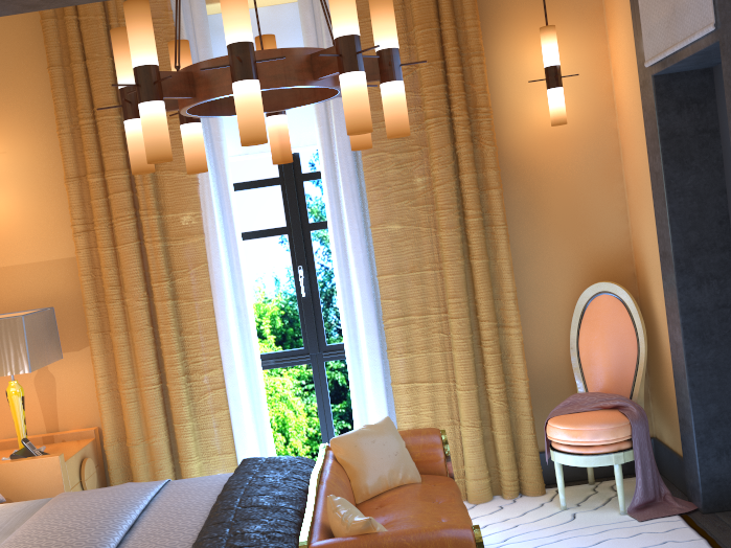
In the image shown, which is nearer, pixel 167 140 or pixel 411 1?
pixel 167 140

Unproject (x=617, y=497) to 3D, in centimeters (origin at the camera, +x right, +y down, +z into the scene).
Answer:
(135, 120, 499)

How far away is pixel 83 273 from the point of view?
16.9ft

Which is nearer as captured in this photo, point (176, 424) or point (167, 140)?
point (167, 140)

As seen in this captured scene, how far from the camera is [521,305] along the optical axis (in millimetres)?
5360

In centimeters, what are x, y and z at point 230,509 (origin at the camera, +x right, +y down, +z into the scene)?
(-53, 93, 362)

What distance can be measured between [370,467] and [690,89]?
7.73ft

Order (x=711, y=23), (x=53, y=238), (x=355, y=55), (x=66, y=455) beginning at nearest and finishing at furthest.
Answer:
1. (x=355, y=55)
2. (x=711, y=23)
3. (x=66, y=455)
4. (x=53, y=238)

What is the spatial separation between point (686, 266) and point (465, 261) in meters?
1.20

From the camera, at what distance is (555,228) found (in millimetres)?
5333

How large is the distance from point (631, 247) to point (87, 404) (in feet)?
10.8

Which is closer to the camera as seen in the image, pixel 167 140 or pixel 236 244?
pixel 167 140

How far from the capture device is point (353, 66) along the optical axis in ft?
9.97

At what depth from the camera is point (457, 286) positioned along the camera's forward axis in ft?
16.8

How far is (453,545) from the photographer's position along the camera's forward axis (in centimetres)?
305

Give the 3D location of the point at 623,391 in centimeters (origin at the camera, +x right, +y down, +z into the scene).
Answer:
(140, 64, 506)

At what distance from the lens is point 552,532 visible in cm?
459

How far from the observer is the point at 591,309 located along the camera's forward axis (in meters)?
5.21

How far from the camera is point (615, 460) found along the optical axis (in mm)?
4678

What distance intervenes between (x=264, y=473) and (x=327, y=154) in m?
1.92

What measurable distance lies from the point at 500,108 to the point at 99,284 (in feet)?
8.15

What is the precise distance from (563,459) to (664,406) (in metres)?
0.74

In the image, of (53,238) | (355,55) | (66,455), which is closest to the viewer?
(355,55)
